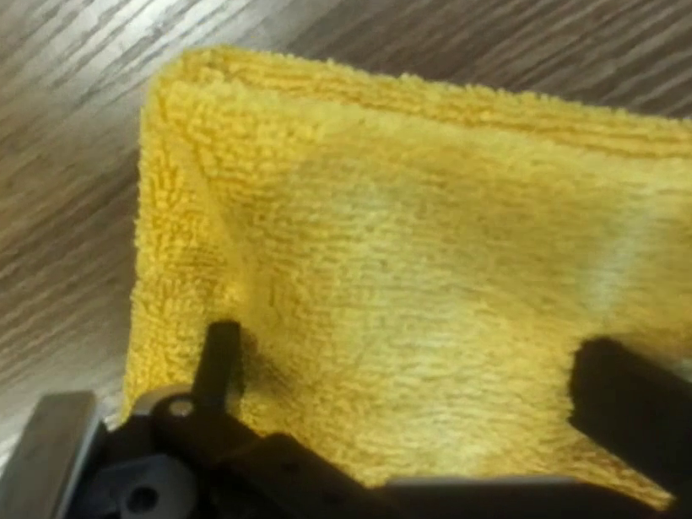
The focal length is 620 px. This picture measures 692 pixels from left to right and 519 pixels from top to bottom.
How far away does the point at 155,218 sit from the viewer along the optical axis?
0.153 meters

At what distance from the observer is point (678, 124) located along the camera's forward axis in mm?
140

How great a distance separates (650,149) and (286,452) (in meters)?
0.101

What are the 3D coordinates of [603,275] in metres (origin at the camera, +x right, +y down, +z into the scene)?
(0.059, 0.004, 0.146)

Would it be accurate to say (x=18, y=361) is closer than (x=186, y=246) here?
No

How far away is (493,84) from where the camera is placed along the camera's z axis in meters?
0.145

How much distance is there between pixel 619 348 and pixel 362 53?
8.9 centimetres

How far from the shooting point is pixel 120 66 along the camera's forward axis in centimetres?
15.4

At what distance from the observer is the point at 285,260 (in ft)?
0.487

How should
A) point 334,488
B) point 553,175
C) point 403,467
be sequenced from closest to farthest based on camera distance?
point 334,488, point 553,175, point 403,467

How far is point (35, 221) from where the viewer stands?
0.169m

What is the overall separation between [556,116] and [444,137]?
25 mm

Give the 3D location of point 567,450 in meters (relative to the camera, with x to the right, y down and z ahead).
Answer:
(0.056, 0.049, 0.160)

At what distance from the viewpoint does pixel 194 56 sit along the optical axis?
145 millimetres

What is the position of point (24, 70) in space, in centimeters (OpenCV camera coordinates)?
(-8.4, -4.9, 15.8)

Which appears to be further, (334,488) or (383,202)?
(383,202)

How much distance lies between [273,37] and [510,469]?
0.124m

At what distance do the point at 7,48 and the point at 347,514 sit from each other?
14.6 centimetres

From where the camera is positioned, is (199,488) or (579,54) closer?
(199,488)

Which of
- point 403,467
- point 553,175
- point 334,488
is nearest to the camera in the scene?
point 334,488

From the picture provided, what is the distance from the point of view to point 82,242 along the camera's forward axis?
0.554ft

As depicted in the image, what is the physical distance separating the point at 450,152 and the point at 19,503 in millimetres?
106

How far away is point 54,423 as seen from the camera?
0.342 ft
